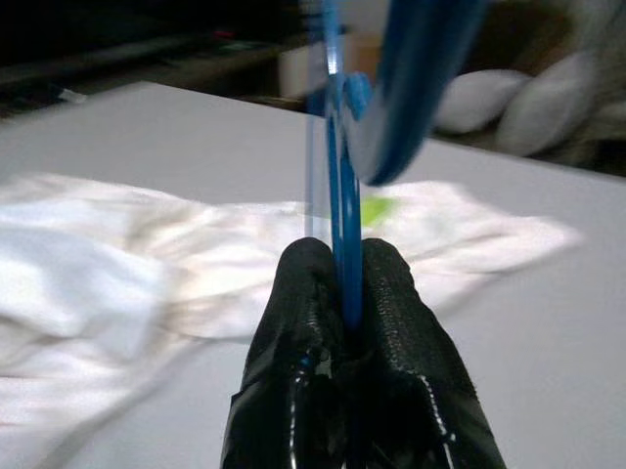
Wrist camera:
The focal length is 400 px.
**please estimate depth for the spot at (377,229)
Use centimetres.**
Approximately 35.6 cm.

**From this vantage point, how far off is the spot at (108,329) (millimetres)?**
Approximately 262 mm.

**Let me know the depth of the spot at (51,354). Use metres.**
Approximately 0.250 m.

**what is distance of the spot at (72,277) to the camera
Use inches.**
Approximately 10.8 in.

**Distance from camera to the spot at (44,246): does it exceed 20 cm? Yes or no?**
Yes.

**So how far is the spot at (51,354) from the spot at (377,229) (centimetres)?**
Approximately 25.9 cm.

